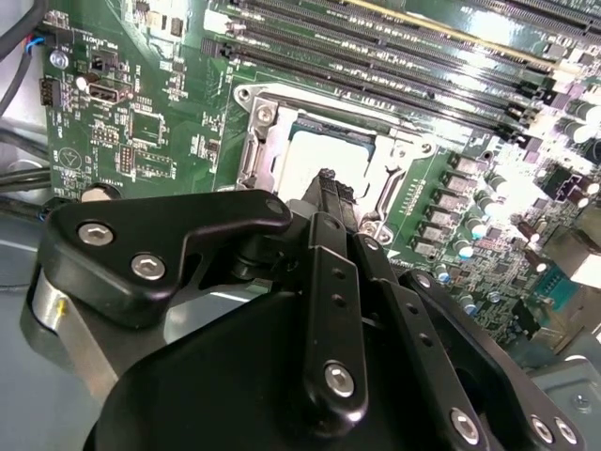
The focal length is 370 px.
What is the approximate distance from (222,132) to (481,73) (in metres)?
0.12

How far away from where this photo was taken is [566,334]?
0.21 m

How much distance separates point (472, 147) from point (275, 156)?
0.10 m

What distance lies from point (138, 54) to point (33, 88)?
70 mm

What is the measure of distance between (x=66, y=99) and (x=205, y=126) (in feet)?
0.23

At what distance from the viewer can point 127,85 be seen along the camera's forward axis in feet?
0.59

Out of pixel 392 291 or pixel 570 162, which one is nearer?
pixel 392 291

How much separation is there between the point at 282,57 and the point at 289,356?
13.8cm

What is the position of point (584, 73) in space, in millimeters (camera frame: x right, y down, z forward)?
(130, -68, 168)

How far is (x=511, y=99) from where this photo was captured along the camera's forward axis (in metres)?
0.17

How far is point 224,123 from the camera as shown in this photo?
0.19 metres

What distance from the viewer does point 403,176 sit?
0.19 meters

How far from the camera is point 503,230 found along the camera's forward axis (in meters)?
0.21

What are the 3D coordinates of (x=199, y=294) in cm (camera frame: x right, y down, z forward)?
(-2.6, 1.9, 9.8)

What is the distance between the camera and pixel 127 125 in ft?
0.62

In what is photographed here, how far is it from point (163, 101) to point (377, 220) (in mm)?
126

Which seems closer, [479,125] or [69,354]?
[69,354]

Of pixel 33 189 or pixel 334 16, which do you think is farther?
pixel 33 189

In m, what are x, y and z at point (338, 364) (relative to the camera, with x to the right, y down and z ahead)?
(0.007, 0.025, 0.065)

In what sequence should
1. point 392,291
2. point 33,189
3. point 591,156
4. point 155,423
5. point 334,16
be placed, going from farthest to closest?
point 33,189, point 591,156, point 334,16, point 392,291, point 155,423

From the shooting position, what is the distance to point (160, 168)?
0.20 m

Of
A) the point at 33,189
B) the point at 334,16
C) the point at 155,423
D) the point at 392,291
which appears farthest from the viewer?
the point at 33,189

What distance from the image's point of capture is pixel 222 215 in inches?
3.77
